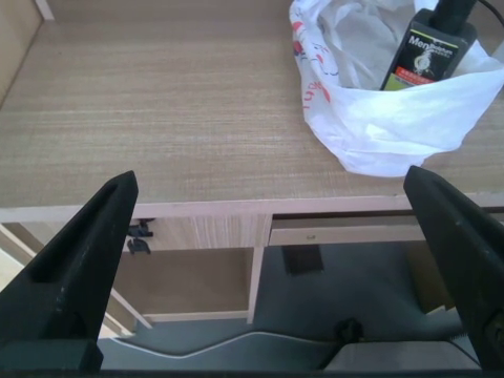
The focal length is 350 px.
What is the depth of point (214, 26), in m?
0.501
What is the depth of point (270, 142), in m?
0.381
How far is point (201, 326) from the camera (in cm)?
93.9
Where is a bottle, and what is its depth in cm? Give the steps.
Location: (439, 38)
Edge pixels: (405, 34), (460, 59)
Size in the image = sqrt((460 - 405)^2 + (59 - 34)^2) = 60 px
Actual size: about 5.9 cm
Depth = focal length * actual size / size in the image = 350 * 5.9 / 60 = 34.4 cm
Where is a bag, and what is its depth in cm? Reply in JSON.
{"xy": [382, 129], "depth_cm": 31.0}
